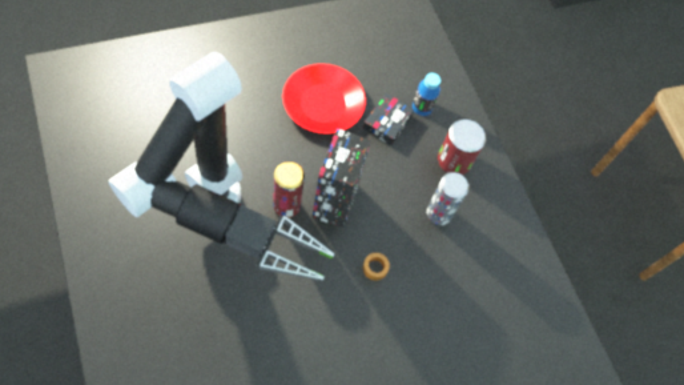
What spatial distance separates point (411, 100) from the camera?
150.0cm

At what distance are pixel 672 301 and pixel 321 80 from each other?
4.554 ft

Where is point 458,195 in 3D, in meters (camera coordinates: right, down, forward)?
(0.214, 0.005, 1.256)

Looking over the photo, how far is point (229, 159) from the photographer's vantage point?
4.083 ft

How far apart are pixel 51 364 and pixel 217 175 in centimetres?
97.7

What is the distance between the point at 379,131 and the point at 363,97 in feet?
0.29

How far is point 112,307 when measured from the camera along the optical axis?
1.24 meters

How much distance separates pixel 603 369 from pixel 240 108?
0.88 metres

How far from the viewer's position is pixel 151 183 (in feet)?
3.48

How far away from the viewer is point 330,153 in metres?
1.21

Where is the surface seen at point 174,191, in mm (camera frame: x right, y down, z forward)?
(-254, -2, 1070)

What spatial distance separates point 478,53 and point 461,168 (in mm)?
1204

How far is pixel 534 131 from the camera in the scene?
2.36 meters

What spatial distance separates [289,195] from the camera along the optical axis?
125.3 centimetres

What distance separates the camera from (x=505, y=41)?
2.52m

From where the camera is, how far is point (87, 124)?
54.73 inches

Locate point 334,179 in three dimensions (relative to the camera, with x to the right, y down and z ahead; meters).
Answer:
(-0.012, -0.023, 1.190)

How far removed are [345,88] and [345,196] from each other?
0.34 meters
